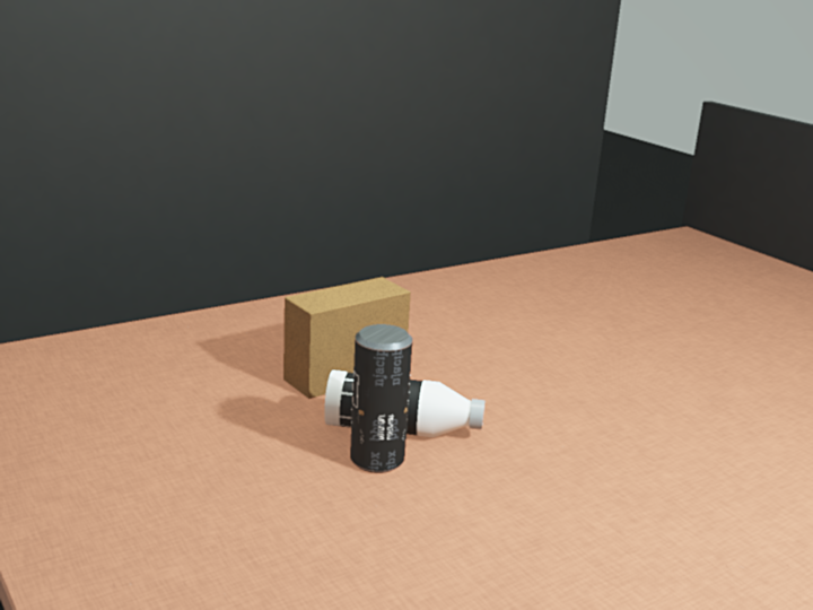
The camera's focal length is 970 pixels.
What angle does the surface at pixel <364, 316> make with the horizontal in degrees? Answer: ~90°
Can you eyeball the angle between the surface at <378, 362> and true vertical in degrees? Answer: ~0°
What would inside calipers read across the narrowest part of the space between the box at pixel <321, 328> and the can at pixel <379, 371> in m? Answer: ~0.116 metres
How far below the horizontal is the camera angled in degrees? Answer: ~22°
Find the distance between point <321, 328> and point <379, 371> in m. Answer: ~0.169 metres
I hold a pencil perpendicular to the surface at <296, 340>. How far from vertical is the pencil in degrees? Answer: ~90°
